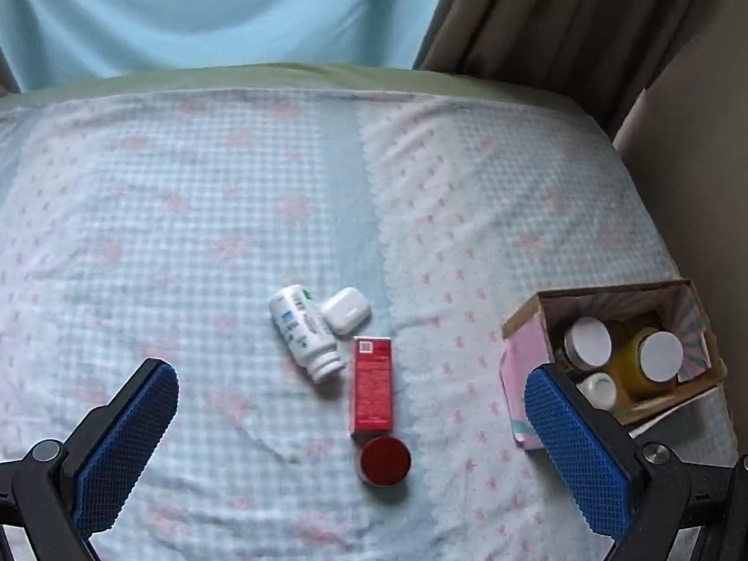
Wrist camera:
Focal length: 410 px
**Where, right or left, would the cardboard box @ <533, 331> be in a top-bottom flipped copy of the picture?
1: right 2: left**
1: right

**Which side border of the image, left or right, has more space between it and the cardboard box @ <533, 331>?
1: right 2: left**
2: left

